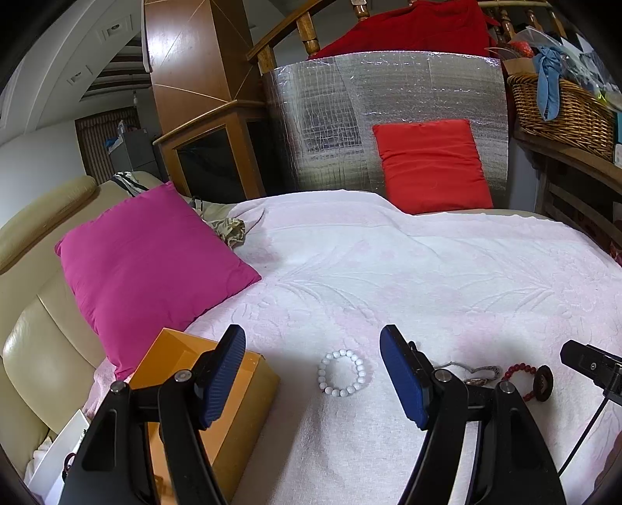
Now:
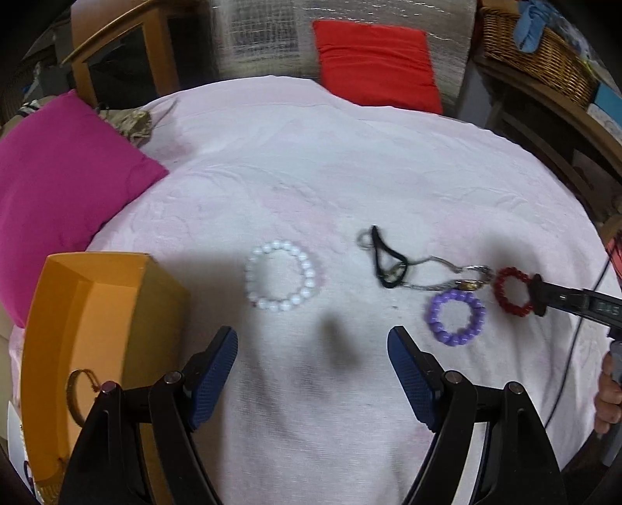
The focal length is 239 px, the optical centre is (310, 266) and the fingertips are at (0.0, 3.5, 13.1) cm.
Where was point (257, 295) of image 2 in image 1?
[325, 385]
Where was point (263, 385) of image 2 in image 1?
[319, 439]
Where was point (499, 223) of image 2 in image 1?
[516, 325]
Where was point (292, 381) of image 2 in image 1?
[338, 438]
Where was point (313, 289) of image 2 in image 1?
[363, 384]
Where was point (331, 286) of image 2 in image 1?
[375, 383]
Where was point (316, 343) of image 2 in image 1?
[358, 418]
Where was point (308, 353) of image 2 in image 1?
[352, 423]
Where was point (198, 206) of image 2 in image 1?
[287, 315]
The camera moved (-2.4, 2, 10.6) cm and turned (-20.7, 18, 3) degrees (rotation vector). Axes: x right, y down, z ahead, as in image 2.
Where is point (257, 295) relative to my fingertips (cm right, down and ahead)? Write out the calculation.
Match in image 1: (325, 385)
Lens distortion: small
Without the rotation = (325, 385) rotated by (20.7, -18, -3) degrees = (254, 292)
Parallax in x = 254 - 257 = -3 px, too small to triangulate
Depth ≈ 18.6 cm
Right of the camera = (x - centre x) · depth / focal length = (257 - 310) · 18.6 / 239 = -4.1 cm
Down from the camera = (y - centre y) · depth / focal length = (295 - 266) · 18.6 / 239 = 2.3 cm
From the fingertips = (right, down, depth) - fingertips = (-4.1, 2.3, 18.6) - (0.0, 3.5, 13.1) = (-4.1, -1.2, 5.5) cm
Between the fingers? no
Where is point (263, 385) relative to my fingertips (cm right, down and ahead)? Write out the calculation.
Match in image 1: (319, 439)
Lens distortion: too large to triangulate
Depth ≈ 14.7 cm
Right of the camera ≈ -3.2 cm
Down from the camera ≈ 8.2 cm
From the fingertips = (right, down, depth) - fingertips = (-3.2, 8.2, 14.7) - (0.0, 3.5, 13.1) = (-3.2, 4.7, 1.6) cm
Between the fingers? no
